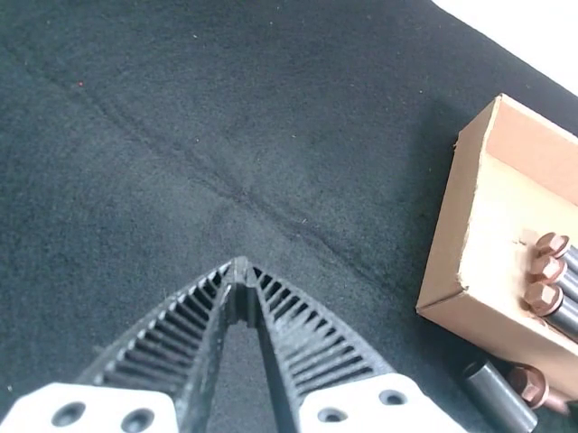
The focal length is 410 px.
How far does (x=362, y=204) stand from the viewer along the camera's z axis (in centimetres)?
32.7

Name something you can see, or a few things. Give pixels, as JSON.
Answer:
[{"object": "loose sleeve", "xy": [492, 397]}, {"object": "box", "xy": [479, 207]}]

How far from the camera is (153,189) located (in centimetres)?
29.2

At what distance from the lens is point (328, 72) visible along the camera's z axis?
41.1 centimetres

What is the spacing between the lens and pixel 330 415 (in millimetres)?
76

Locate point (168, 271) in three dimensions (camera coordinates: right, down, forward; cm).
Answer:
(-7.8, 3.7, 26.0)

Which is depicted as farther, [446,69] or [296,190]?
[446,69]

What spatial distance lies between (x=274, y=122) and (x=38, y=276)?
207 millimetres

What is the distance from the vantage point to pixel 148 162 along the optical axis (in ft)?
0.994

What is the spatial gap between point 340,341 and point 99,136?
0.891 feet

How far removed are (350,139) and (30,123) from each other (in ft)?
0.826

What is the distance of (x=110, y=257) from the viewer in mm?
257

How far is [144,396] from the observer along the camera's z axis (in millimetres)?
74

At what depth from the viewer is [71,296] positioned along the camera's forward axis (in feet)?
0.776

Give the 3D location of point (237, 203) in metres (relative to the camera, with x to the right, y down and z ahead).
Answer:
(-0.040, -0.008, 0.306)

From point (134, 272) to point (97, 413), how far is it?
0.639 ft

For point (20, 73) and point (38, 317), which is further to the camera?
point (20, 73)

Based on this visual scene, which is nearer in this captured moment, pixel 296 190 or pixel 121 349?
pixel 121 349
